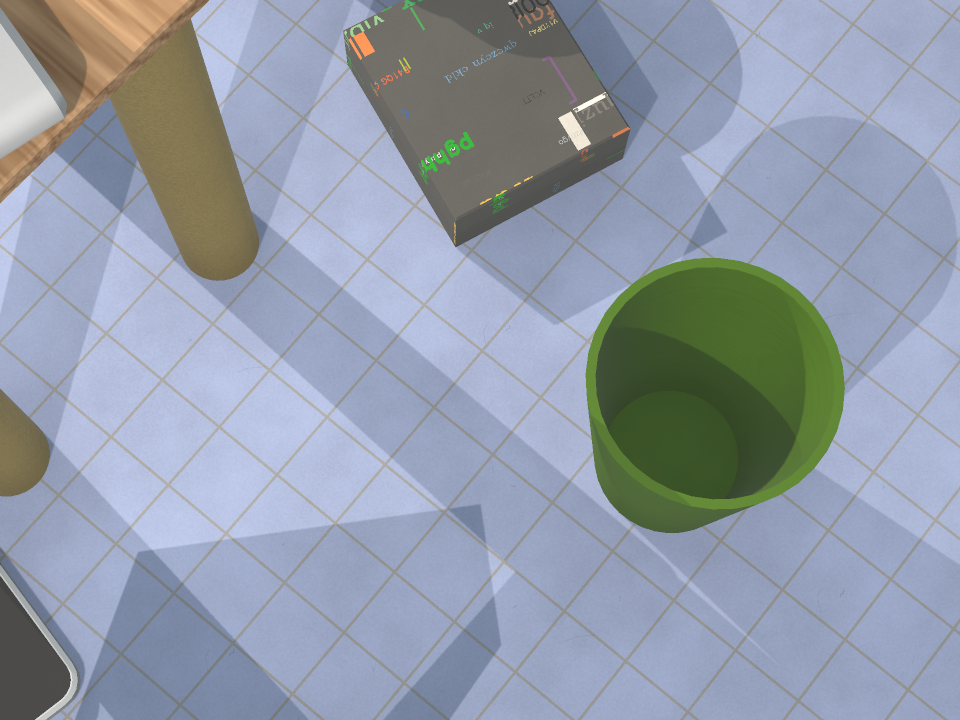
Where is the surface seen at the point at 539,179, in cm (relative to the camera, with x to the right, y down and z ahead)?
(2.1, -6.5, 63.7)

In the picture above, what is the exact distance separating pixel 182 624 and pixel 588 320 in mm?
182

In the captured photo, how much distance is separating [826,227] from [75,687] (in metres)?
0.318

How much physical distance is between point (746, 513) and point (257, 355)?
0.185 meters

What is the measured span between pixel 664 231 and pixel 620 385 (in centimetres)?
8.0

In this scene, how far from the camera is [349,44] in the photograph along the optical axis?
65.0cm

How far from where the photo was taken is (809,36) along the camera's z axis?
683mm

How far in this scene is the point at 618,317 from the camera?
0.541 metres

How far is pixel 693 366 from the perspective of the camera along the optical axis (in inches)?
24.31

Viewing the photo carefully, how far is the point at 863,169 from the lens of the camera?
67.0cm

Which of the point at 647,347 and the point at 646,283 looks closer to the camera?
the point at 646,283

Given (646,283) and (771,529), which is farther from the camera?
(771,529)

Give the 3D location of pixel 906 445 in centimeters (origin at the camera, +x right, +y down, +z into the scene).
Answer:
(15.4, 3.1, 64.2)

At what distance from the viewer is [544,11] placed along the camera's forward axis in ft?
2.133

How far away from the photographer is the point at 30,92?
17.00 inches

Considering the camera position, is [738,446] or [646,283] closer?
[646,283]

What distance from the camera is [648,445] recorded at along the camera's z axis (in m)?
0.637
